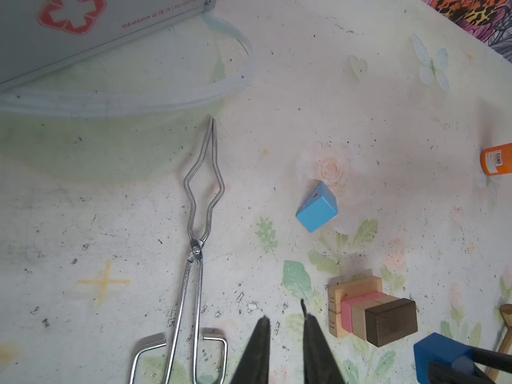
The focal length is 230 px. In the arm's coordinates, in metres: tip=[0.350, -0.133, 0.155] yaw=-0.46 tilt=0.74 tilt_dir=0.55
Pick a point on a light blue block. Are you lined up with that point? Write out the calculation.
Light blue block: at (315, 207)
Going straight down, the gripper lands at: (220, 277)
Error right in the image ~ 0.096 m
Error up in the image ~ 0.064 m
Image right, in the arm's axes = (cos(yaw), sin(yaw)) = (cos(-0.46), sin(-0.46)) = (0.896, -0.444)
Image up, in the arm's axes = (-sin(yaw), cos(yaw)) = (0.444, 0.896)
Move = error right * image right + error up * image up = 0.096 * (0.896, -0.444) + 0.064 * (0.444, 0.896) = (0.114, 0.015) m
Target = tip + move = (0.350, -0.133) + (0.114, 0.015) = (0.464, -0.118) m
Distance to move = sqrt(0.114**2 + 0.015**2) = 0.115 m
Lined up (within 0.02 m)? 0.115 >= 0.02, so no
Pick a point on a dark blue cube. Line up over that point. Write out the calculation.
Dark blue cube: at (439, 355)
Going straight down, the gripper lands at: (220, 277)
Error right in the image ~ 0.145 m
Error up in the image ~ -0.050 m
Image right, in the arm's axes = (cos(yaw), sin(yaw)) = (cos(-0.46), sin(-0.46)) = (0.896, -0.444)
Image up, in the arm's axes = (-sin(yaw), cos(yaw)) = (0.444, 0.896)
Move = error right * image right + error up * image up = 0.145 * (0.896, -0.444) + (-0.050) * (0.444, 0.896) = (0.108, -0.109) m
Target = tip + move = (0.350, -0.133) + (0.108, -0.109) = (0.458, -0.242) m
Distance to move = sqrt(0.108**2 + (-0.109)**2) = 0.153 m
Lined up before moving (within 0.02 m)? 0.153 >= 0.02, so no
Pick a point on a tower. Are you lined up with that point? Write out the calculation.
Tower: at (358, 307)
Going straight down, the gripper lands at: (220, 277)
Error right in the image ~ 0.135 m
Error up in the image ~ -0.034 m
Image right, in the arm's axes = (cos(yaw), sin(yaw)) = (cos(-0.46), sin(-0.46)) = (0.896, -0.444)
Image up, in the arm's axes = (-sin(yaw), cos(yaw)) = (0.444, 0.896)
Move = error right * image right + error up * image up = 0.135 * (0.896, -0.444) + (-0.034) * (0.444, 0.896) = (0.106, -0.090) m
Target = tip + move = (0.350, -0.133) + (0.106, -0.090) = (0.456, -0.223) m
Distance to move = sqrt(0.106**2 + (-0.090)**2) = 0.139 m
Lined up (within 0.02 m)? 0.139 >= 0.02, so no
